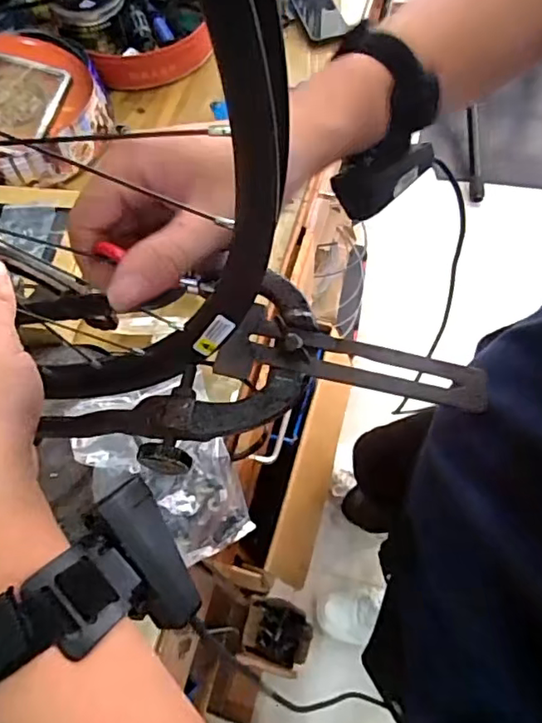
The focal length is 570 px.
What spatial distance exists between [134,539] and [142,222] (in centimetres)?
15.4

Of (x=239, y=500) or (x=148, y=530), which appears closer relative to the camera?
(x=148, y=530)

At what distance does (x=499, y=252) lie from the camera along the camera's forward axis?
204.4cm

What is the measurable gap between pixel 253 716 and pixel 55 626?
1.179m

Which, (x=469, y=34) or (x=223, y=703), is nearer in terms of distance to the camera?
(x=469, y=34)

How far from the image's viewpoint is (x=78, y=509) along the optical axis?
0.622 meters

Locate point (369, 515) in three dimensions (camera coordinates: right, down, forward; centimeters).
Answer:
(20.0, 30.4, 117.0)

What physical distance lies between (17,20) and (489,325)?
69.78 inches

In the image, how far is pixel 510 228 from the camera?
2002 mm

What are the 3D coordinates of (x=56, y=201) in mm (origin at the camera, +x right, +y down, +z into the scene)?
(-296, -223, 779)

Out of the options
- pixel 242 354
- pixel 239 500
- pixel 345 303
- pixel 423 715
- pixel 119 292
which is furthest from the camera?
pixel 345 303

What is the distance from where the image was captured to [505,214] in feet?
6.455

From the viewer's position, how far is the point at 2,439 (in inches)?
10.07

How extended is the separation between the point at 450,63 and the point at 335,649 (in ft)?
3.929

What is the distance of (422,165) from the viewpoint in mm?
356

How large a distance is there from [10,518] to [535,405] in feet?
0.825

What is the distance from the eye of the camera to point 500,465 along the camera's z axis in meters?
0.299

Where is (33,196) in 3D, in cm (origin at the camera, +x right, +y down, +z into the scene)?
(-33.1, -23.3, 78.9)

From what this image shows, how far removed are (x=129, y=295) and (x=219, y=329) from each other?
0.061 m

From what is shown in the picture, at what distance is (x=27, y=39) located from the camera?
891 mm

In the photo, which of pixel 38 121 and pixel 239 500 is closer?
pixel 239 500

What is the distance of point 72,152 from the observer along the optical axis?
83.0 centimetres

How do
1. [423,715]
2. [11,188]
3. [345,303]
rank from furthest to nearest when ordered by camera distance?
1. [345,303]
2. [11,188]
3. [423,715]
